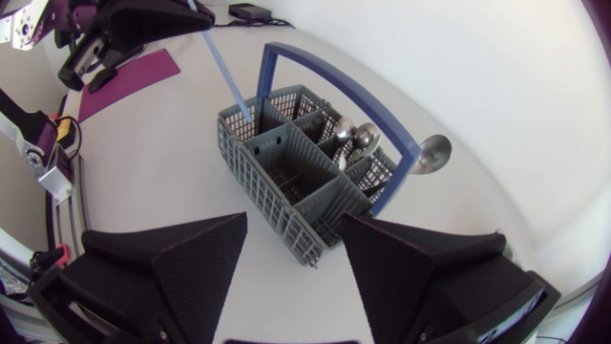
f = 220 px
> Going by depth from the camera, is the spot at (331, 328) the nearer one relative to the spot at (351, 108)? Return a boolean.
True
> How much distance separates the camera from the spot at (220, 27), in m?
0.783m.
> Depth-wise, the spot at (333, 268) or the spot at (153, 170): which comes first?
That's the spot at (333, 268).
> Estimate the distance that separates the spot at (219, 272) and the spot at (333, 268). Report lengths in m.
It's about 0.252m.
